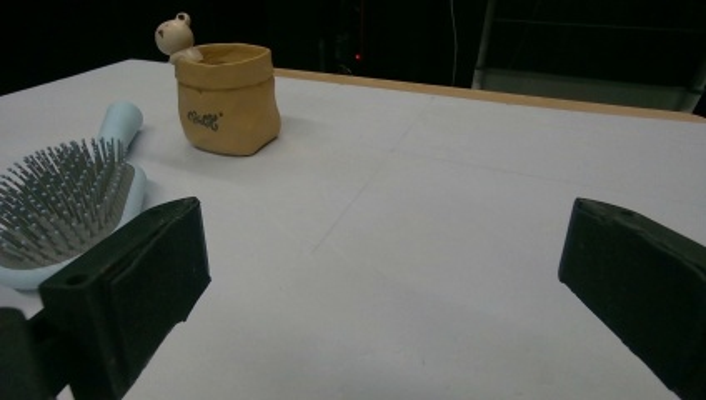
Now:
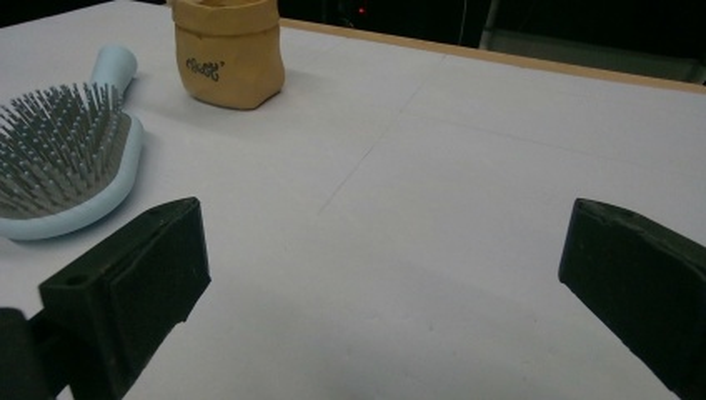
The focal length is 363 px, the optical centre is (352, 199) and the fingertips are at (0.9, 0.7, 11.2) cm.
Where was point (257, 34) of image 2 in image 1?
[253, 86]
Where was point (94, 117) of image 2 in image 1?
[99, 170]
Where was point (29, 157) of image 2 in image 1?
[37, 210]
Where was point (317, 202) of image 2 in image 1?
[311, 241]
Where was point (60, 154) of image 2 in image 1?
[67, 205]
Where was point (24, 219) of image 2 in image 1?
[29, 269]
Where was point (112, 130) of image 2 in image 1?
[116, 181]
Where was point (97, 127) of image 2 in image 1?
[102, 179]
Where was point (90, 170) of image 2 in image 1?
[94, 220]
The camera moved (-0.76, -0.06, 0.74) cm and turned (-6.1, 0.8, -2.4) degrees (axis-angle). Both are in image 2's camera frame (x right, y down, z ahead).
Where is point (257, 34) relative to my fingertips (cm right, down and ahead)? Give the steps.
Same point in image 1: (253, 86)
Lens distortion: small
Without the rotation = (253, 86) rotated by (6.1, -0.8, 2.4) degrees = (249, 37)
Shift in x = 249 − 257 = -8 px, too small to triangulate
Estimated depth ≈ 26.1 cm
Right of the camera ≈ -6.9 cm
Down from the camera ≈ -12.0 cm
From the fingertips = (right, down, depth) − fingertips = (-6.9, -12.0, 26.1) − (0.9, 0.7, 11.2) = (-7.8, -12.7, 14.9) cm
Between the fingers? no
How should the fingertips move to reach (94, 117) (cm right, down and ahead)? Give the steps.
Same point in image 1: (99, 170)
Lens distortion: small
Without the rotation = (99, 170) rotated by (6.1, -0.8, 2.4) degrees = (90, 119)
Shift in x = 90 − 94 = -4 px, too small to triangulate
Estimated depth ≈ 21.7 cm
Right of the camera ≈ -15.6 cm
Down from the camera ≈ -5.0 cm
From the fingertips = (right, down, depth) − fingertips = (-15.6, -5.0, 21.7) − (0.9, 0.7, 11.2) = (-16.5, -5.7, 10.5) cm
Between the fingers? no
